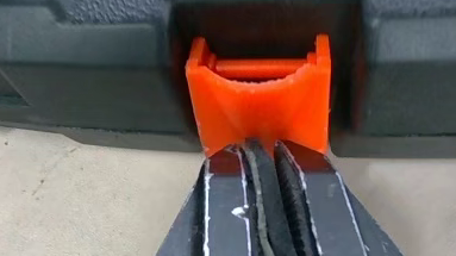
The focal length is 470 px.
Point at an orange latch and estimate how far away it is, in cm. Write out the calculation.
Pixel: (270, 101)
Endpoints: (191, 96), (329, 93)
Apparent size = √((329 - 191)² + (96 - 93)²) = 138 px
Real size ≈ 2.5 cm
Distance = focal length · real size / apparent size = 470 · 2.5 / 138 = 8.5 cm
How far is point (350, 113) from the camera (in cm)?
9.2
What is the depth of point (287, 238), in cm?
6.8
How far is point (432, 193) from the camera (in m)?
0.115
